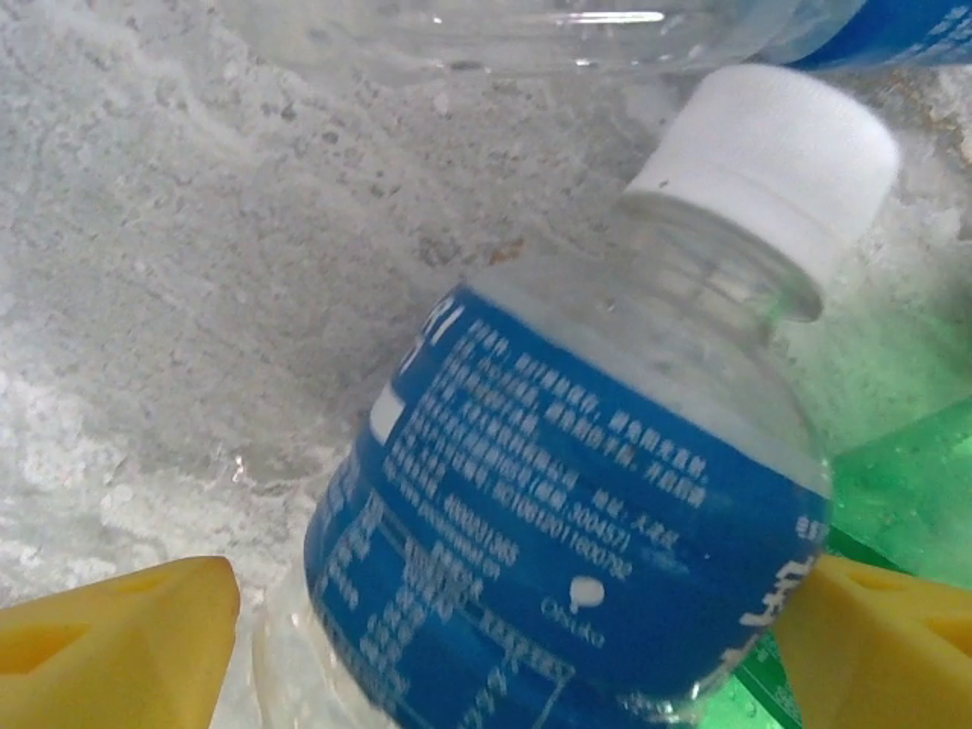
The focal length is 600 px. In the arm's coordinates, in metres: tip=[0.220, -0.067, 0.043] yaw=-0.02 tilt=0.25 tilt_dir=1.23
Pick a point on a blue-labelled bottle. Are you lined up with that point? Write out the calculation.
Blue-labelled bottle: pixel (574, 508)
Going straight down, the gripper lands at: (501, 589)
Error right in the picture: about 0.007 m
Error up in the picture: about 0.024 m
Picture right, in the arm's axes = (cos(yaw), sin(yaw)) = (cos(-0.02), sin(-0.02)) = (1.000, -0.020)
Picture up, in the arm's axes = (-sin(yaw), cos(yaw)) = (0.020, 1.000)
Move = error right * picture right + error up * picture up = 0.007 * (1.000, -0.020) + 0.024 * (0.020, 1.000) = (0.007, 0.024) m
Target = tip + move = (0.220, -0.067) + (0.007, 0.024) = (0.227, -0.043) m
Length of the move = sqrt(0.007^2 + 0.024^2) = 0.025 m
Lined up (within 0.02 m)? 0.025 >= 0.02, so no
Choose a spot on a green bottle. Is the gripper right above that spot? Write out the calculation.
Green bottle: pixel (883, 471)
Going straight down, the gripper lands at: (501, 589)
Error right in the picture: about 0.086 m
Error up in the picture: about 0.004 m
Picture right, in the arm's axes = (cos(yaw), sin(yaw)) = (cos(-0.02), sin(-0.02)) = (1.000, -0.020)
Picture up, in the arm's axes = (-sin(yaw), cos(yaw)) = (0.020, 1.000)
Move = error right * picture right + error up * picture up = 0.086 * (1.000, -0.020) + 0.004 * (0.020, 1.000) = (0.086, 0.002) m
Target = tip + move = (0.220, -0.067) + (0.086, 0.002) = (0.306, -0.065) m
Length of the move = sqrt(0.086^2 + 0.002^2) = 0.086 m
Lined up (within 0.02 m)? 0.086 >= 0.02, so no
